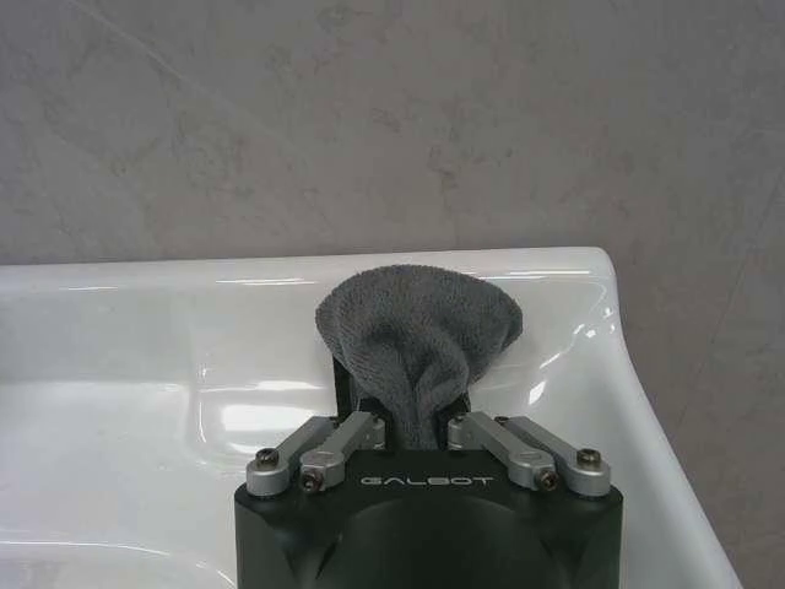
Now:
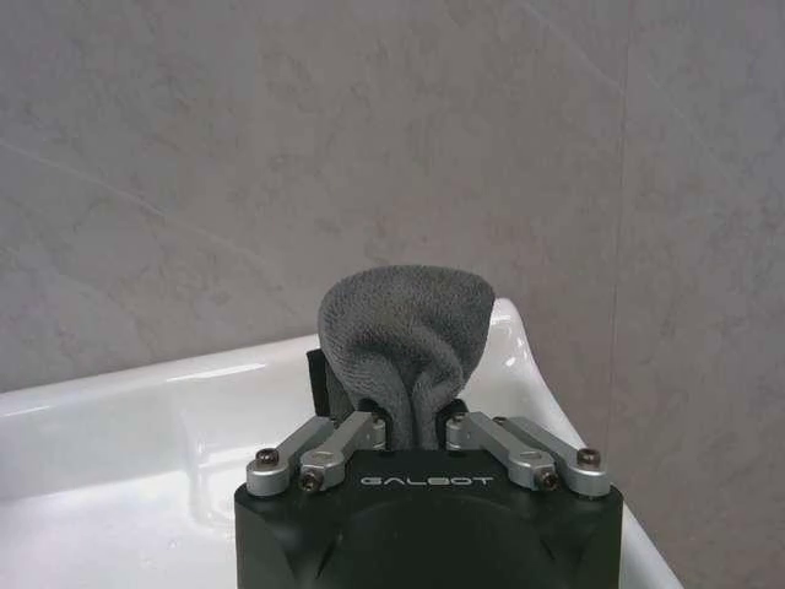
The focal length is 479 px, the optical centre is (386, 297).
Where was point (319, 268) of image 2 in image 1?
[368, 172]
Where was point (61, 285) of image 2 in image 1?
[57, 149]
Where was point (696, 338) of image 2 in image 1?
out of view
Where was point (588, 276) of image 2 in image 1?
[714, 237]
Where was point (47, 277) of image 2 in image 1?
[39, 137]
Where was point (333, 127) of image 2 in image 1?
out of view
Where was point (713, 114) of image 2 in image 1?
out of view
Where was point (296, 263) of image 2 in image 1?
[340, 162]
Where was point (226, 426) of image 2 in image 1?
[234, 346]
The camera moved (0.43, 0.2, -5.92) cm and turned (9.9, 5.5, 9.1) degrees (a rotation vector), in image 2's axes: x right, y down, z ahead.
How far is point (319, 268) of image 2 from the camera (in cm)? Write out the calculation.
Same point in image 1: (368, 172)
Lens distortion: small
Corrected for the turn = (368, 172) rotated by (-9.9, -5.5, -9.1) degrees = (310, 264)
Shift in x = 310 - 319 = -9 px, too small to triangulate
Depth ≈ 28.9 cm
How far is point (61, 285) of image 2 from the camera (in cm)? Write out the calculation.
Same point in image 1: (57, 149)
Lens distortion: small
Corrected for the turn = (57, 149) rotated by (-9.9, -5.5, -9.1) degrees = (-18, 287)
Shift in x = -18 - 61 = -79 px
Pixels from centre = -18 - 386 = -404 px
Depth = (focal length × move right - pixels from centre × move ahead) / shift = (479 × 0.43 - (-404) × (-5.92)) / (-79) = (205.97 - 2391.68) / (-79) = -2185.71 / (-79) = 27.7 cm
